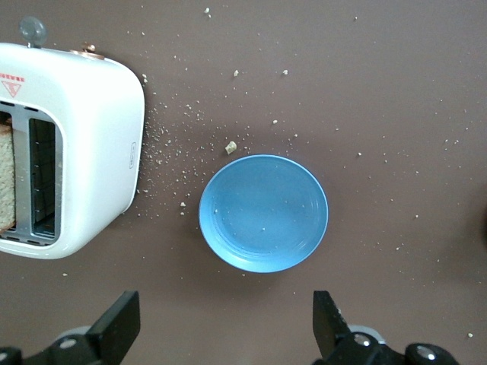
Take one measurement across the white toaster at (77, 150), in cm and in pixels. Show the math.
Actual span: about 15.4 cm
Opposite edges: (14, 150), (140, 150)
Apparent span = 140 - 14 = 126 px
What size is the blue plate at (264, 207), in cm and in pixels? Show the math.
Actual span: about 19.5 cm
Opposite edges: (199, 214), (327, 214)
Apparent span = 327 - 199 = 128 px
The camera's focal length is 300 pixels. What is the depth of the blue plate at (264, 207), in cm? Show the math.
Depth = focal length * actual span / apparent span = 300 * 19.5 / 128 = 45.7 cm
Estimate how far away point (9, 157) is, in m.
0.289
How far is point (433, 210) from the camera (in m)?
0.466
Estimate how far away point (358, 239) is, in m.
0.486
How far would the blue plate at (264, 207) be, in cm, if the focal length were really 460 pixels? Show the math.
Depth = focal length * actual span / apparent span = 460 * 19.5 / 128 = 70.1 cm
